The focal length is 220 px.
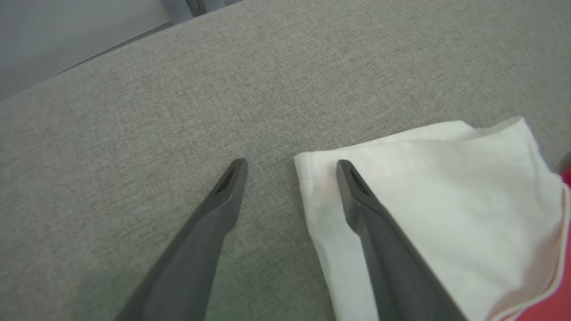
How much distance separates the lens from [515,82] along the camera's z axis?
13.7cm

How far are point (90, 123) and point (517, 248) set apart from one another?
22.3 cm

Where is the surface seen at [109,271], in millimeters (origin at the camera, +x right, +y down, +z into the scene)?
(-73, 49, 86)

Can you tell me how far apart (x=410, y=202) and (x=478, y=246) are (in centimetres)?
4.0

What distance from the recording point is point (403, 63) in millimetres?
130

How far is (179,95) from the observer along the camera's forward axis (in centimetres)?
11.2

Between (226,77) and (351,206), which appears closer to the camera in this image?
(351,206)

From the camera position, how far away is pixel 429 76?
0.424ft

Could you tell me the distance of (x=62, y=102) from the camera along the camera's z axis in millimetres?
108

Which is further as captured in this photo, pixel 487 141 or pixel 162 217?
pixel 487 141

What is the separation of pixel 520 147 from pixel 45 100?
25.7cm

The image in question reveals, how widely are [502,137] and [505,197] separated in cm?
3.3

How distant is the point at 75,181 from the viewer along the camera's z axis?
94 millimetres

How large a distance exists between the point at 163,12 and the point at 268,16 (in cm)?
37.3

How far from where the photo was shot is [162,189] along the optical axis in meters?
0.096

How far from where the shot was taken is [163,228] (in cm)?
9.2

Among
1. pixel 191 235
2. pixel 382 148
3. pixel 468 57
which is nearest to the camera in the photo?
pixel 191 235

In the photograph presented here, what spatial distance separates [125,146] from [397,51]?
0.524ft

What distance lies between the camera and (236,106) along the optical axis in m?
0.111

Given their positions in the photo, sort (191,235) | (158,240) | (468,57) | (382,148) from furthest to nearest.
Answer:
(468,57)
(382,148)
(158,240)
(191,235)

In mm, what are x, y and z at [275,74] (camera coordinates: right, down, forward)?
(-6, -43, 120)

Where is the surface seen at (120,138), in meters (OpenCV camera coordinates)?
(-0.079, -0.007, 0.102)
